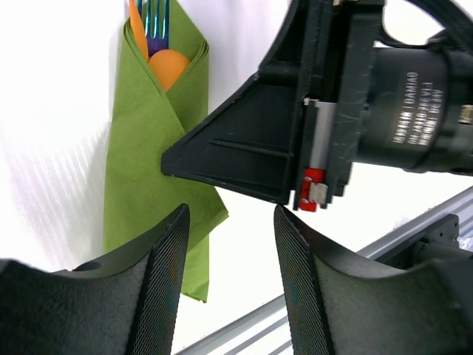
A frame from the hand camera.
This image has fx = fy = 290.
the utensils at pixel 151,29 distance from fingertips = 14 centimeters
